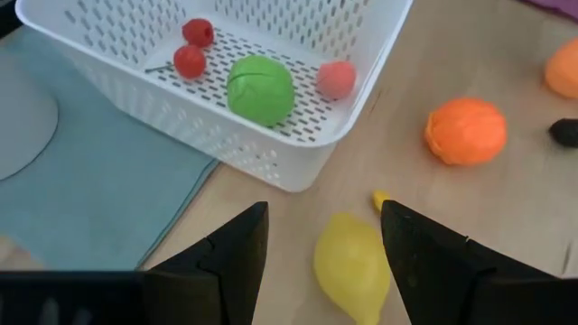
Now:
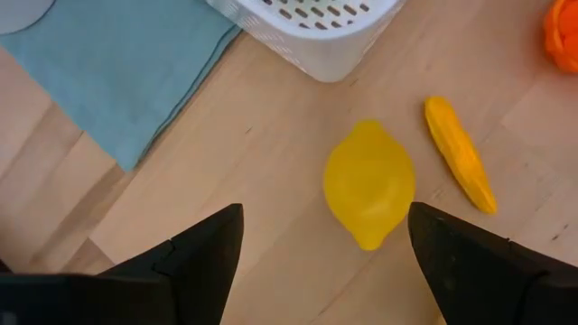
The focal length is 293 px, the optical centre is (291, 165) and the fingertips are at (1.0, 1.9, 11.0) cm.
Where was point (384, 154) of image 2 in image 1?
[360, 232]
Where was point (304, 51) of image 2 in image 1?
[290, 162]
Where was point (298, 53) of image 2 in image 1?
[285, 165]
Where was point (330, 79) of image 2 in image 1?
[299, 188]
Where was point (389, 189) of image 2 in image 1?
[371, 266]
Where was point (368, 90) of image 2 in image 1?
[328, 193]
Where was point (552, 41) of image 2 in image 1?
[434, 147]
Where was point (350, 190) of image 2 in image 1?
[343, 268]
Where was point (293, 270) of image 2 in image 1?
out of view
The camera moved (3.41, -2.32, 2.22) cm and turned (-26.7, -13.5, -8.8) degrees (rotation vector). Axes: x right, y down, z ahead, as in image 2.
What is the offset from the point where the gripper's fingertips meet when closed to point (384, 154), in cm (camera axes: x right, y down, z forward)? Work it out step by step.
In image 1: (360, 232)
Lens distortion: small
Without the rotation = (360, 232) rotated by (26.7, 13.5, 8.8) degrees = (438, 109)
Disparity in x = 438 - 384 = 54 px
Pixels from centre = 438 - 291 = 147 px
Depth = (focal length · move right - pixels from centre · move ahead) / disparity = (293 · 3.41 - 147 · 2.22) / 54 = (999.13 - 326.34) / 54 = 672.79 / 54 = 12.5 cm
Right of the camera = (x - centre x) · depth / focal length = (384 - 291) · 12.5 / 293 = 4.0 cm
Down from the camera = (y - centre y) · depth / focal length = (154 - 165) · 12.5 / 293 = -0.5 cm
Offset = (right, down, depth) - fingertips = (4.0, -0.5, 12.5) - (1.0, 1.9, 11.0) = (3.0, -2.4, 1.5) cm
Between the fingers? no
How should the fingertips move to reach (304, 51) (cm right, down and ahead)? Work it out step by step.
In image 1: (290, 162)
Lens distortion: small
Without the rotation = (290, 162) rotated by (26.7, 13.5, 8.8) degrees = (378, 17)
Disparity in x = 378 - 304 = 74 px
Pixels from centre = 378 - 291 = 87 px
Depth = (focal length · move right - pixels from centre · move ahead) / disparity = (293 · 3.41 - 87 · 2.22) / 74 = (999.13 - 193.14) / 74 = 805.99 / 74 = 10.9 cm
Right of the camera = (x - centre x) · depth / focal length = (304 - 291) · 10.9 / 293 = 0.5 cm
Down from the camera = (y - centre y) · depth / focal length = (51 - 165) · 10.9 / 293 = -4.2 cm
Offset = (right, down, depth) - fingertips = (0.5, -4.2, 10.9) - (1.0, 1.9, 11.0) = (-0.5, -6.1, -0.1) cm
Between the fingers? no
